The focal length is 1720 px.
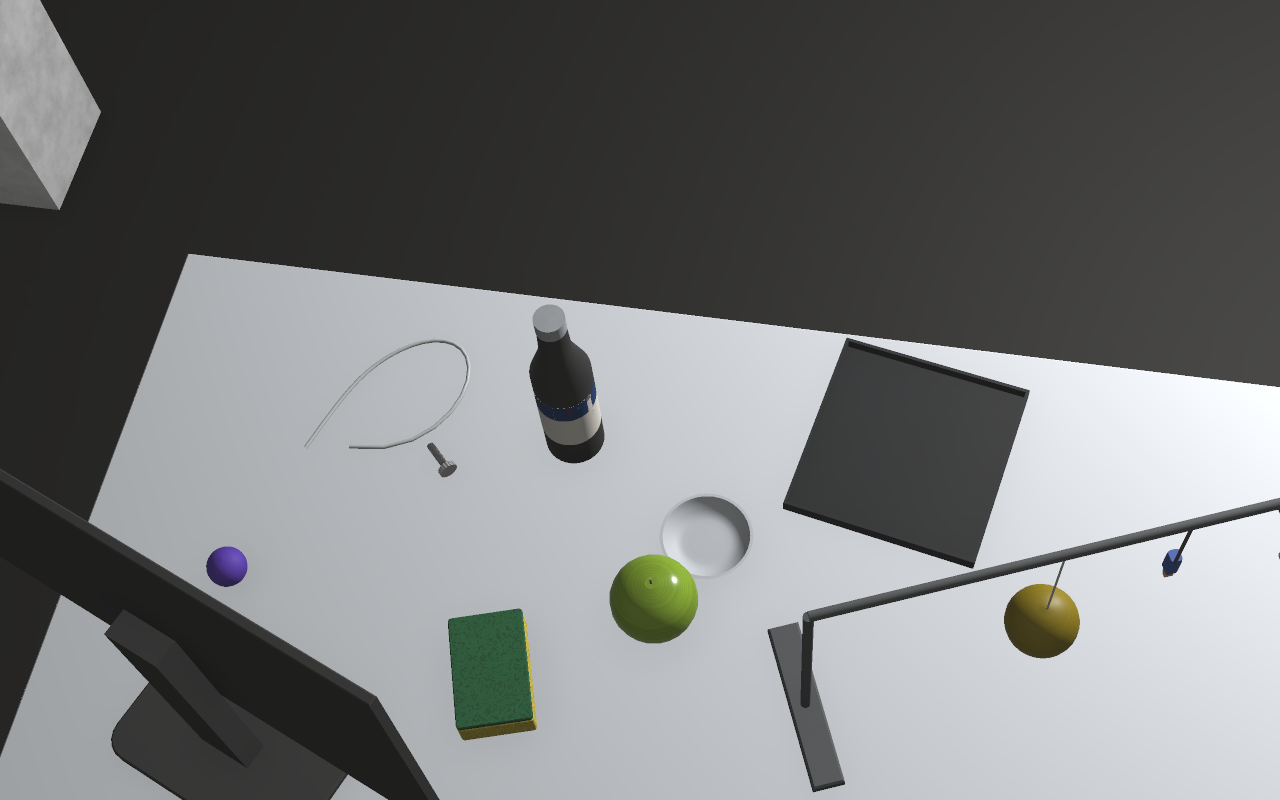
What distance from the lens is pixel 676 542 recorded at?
1.691 m

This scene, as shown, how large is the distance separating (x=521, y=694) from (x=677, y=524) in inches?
9.22

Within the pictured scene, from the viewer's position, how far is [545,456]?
5.755ft

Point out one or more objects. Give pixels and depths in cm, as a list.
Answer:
- plug [1170,564]: 149.8 cm

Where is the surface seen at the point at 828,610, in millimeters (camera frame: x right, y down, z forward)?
(154, 172, 1406)

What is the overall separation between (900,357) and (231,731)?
754 mm

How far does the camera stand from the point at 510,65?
318.7 centimetres

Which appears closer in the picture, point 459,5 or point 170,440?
point 170,440

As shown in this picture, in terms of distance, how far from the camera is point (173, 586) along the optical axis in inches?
46.57

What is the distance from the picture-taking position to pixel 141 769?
1.612 m

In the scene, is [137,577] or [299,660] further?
[137,577]

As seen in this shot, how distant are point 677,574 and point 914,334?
1.336 metres

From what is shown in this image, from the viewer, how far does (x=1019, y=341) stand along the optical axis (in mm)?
2822

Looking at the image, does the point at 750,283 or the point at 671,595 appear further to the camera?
the point at 750,283

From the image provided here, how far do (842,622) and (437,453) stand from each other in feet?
1.453

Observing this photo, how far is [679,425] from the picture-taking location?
5.776ft

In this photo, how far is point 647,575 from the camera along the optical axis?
159.8 cm

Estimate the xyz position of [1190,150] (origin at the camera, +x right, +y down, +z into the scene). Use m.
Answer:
(0.955, -0.433, 2.983)
